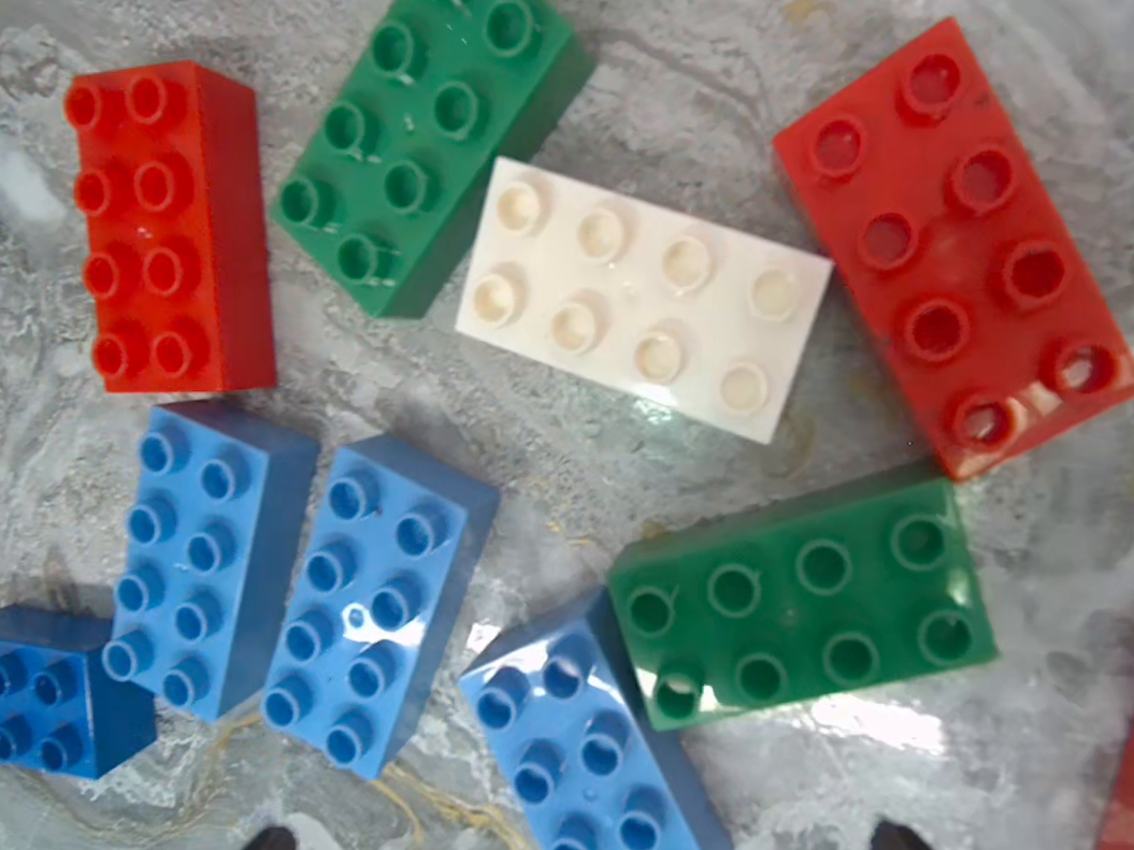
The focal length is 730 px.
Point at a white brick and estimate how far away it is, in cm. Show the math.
Location: (657, 302)
Edges: (473, 248), (800, 352)
Size in pixels = √((800 − 473)² + (352 − 248)²) = 343 px
Actual size ≈ 6.3 cm
Depth = focal length × actual size / size in pixels = 730 × 6.3 / 343 = 13.4 cm
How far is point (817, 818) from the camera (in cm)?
15.7
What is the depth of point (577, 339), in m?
0.13
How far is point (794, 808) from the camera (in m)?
0.16
